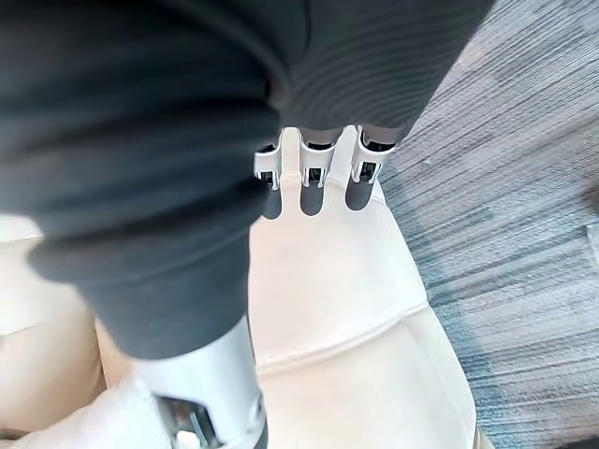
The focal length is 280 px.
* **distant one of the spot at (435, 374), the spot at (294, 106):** the spot at (435, 374)
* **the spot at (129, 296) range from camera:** 2.4 inches
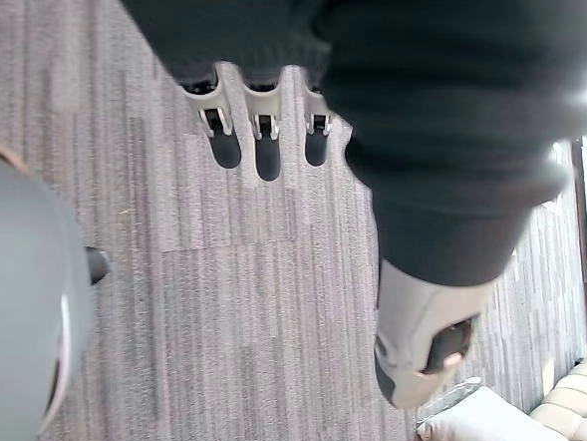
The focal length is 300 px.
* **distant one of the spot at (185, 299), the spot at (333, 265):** the spot at (333, 265)
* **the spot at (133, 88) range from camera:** 21.8 inches
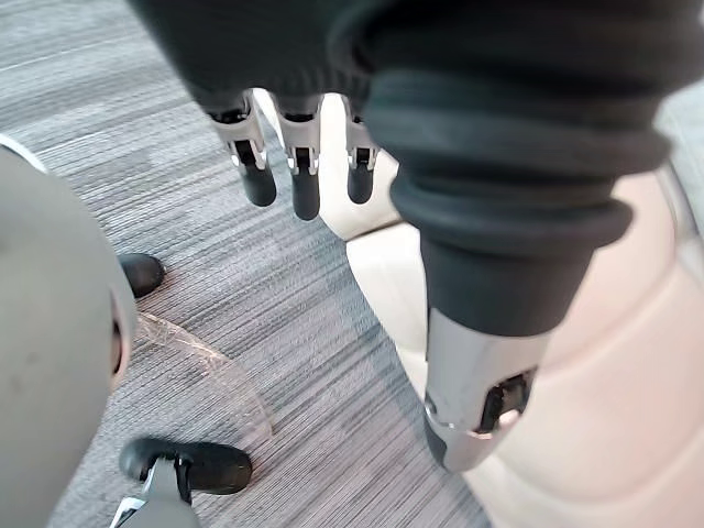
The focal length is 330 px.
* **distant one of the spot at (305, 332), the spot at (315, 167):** the spot at (305, 332)
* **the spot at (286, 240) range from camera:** 23.7 inches
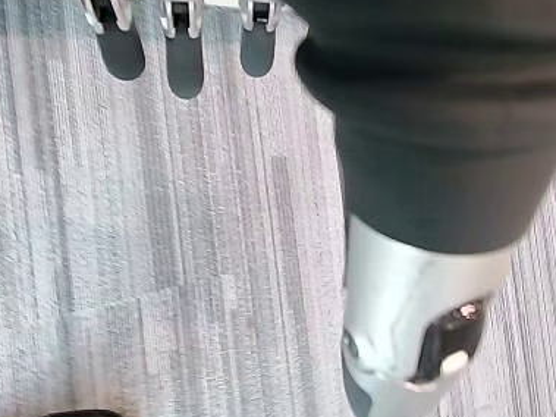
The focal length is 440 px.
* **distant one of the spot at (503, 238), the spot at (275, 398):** the spot at (275, 398)
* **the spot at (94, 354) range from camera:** 21.9 inches
